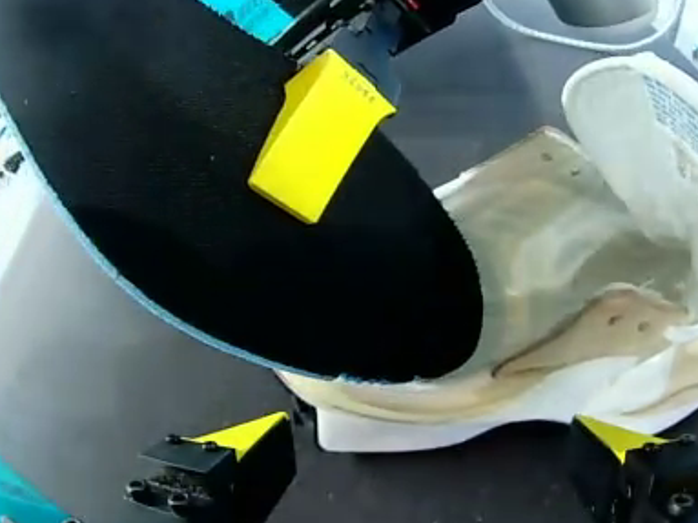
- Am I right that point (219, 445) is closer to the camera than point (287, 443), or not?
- yes
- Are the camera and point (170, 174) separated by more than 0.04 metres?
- yes
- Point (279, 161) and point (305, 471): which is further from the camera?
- point (305, 471)
